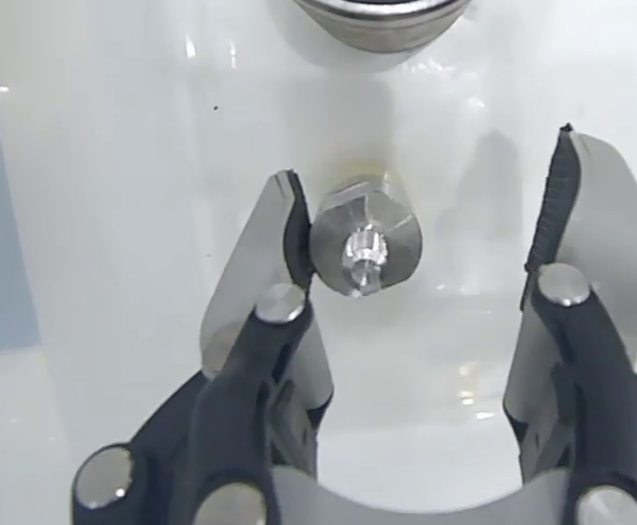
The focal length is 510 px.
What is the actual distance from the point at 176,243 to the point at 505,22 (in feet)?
0.387

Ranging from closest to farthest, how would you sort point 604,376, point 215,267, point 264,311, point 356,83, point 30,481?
1. point 604,376
2. point 264,311
3. point 356,83
4. point 215,267
5. point 30,481

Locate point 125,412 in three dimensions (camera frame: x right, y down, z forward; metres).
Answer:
(-0.060, 0.047, 0.190)

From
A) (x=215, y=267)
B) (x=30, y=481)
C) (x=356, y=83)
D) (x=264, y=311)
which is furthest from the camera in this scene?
(x=30, y=481)

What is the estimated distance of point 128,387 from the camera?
0.186m

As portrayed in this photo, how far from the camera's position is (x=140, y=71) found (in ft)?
0.495

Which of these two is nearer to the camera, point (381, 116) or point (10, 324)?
point (381, 116)

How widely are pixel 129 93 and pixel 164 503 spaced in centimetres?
11.4

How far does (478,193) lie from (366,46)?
5.7 cm

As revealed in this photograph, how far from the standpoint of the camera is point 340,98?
0.480ft

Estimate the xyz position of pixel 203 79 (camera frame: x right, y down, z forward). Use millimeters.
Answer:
(-33, -52, 149)

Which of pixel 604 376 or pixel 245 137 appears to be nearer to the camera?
pixel 604 376

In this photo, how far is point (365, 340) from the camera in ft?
0.562

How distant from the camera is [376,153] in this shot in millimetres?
151

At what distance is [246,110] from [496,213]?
0.081 metres

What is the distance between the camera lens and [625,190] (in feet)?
0.293

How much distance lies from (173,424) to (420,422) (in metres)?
0.110

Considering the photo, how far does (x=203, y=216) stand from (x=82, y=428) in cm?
8.4

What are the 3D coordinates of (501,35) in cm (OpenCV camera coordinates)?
(5.1, -6.5, 13.4)

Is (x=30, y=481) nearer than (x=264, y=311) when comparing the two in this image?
No

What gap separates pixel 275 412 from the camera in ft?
0.265

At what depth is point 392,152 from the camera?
15.0cm

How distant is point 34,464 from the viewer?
0.202 metres
